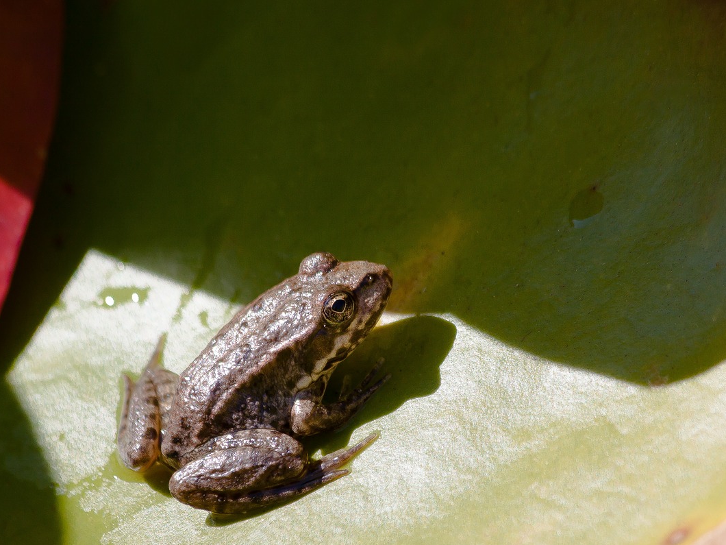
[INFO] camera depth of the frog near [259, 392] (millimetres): 96
